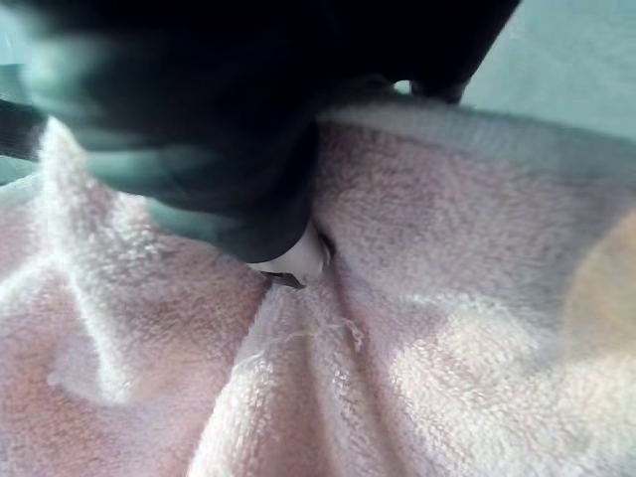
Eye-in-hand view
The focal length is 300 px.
which farther point <481, 146> or point <360, 95>:
Point <481, 146>
point <111, 441> z-depth:
92 millimetres
point-to-point distance point <111, 441>–point <360, 95>:
127 millimetres
distance from camera to point <321, 327>:
91 millimetres
